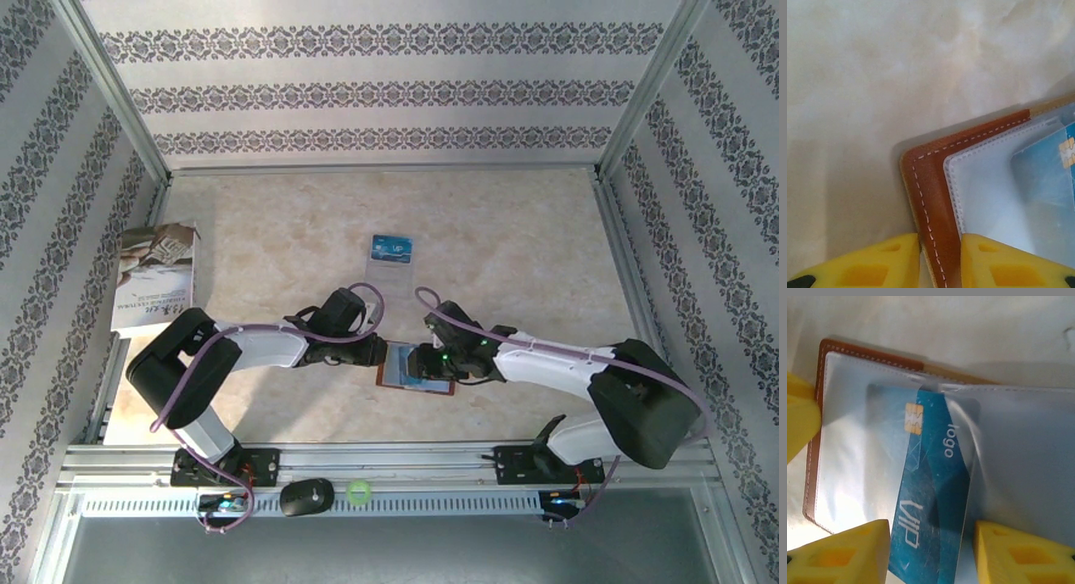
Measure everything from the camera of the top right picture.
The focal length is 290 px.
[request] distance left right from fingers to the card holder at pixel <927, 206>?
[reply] left: 4 millimeters
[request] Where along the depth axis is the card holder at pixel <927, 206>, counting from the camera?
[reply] 91 millimeters
